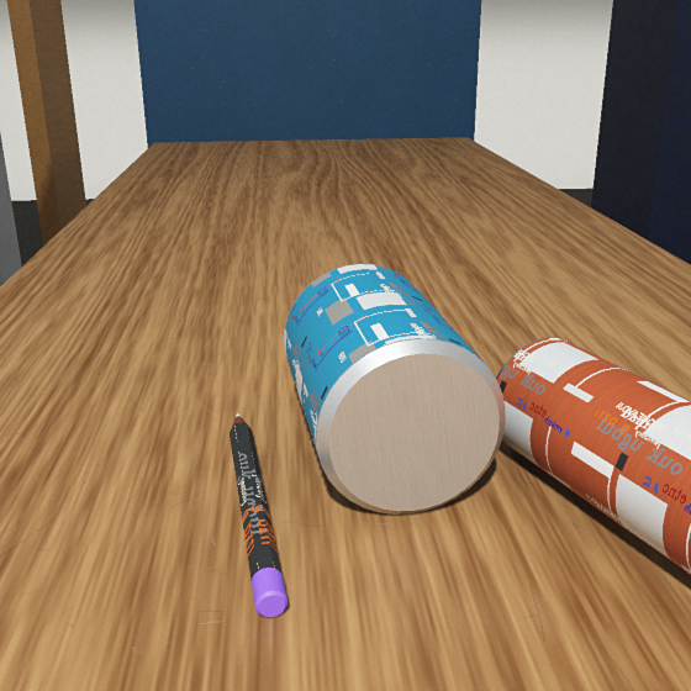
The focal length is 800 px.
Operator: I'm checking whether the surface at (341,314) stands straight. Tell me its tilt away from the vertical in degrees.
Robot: 59
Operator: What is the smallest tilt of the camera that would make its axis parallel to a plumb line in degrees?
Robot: 68
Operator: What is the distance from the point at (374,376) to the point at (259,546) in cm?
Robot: 7.2
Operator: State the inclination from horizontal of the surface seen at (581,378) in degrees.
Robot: 23
